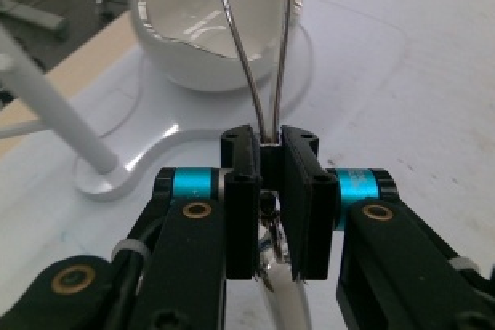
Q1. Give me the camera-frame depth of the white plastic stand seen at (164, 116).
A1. 12.0 inches

